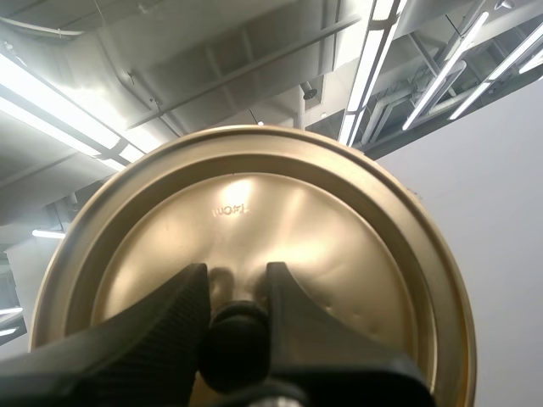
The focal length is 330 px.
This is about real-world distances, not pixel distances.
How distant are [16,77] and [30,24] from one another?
35.3cm

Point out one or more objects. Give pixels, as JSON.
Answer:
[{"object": "golden lid", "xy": [255, 204]}]

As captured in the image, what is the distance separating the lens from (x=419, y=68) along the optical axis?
3.284 m

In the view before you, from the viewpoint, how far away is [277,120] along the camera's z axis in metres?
3.255

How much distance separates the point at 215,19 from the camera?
1.631 meters

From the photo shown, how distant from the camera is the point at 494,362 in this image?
0.412m

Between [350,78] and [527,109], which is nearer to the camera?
[527,109]

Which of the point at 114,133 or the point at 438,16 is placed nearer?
the point at 114,133

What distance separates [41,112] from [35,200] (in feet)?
4.305

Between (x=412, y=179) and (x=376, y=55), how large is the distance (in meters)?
2.094

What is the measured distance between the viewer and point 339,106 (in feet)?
11.258

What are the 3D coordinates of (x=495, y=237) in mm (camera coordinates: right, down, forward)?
(291, 47, 435)

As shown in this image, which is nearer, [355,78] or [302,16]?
[302,16]

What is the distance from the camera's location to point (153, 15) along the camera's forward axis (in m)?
1.510

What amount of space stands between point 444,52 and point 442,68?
176 millimetres

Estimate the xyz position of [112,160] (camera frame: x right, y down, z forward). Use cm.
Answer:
(-103.4, -26.2, 205.7)

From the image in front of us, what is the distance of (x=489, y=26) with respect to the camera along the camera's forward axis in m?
2.612

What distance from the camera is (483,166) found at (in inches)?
17.83
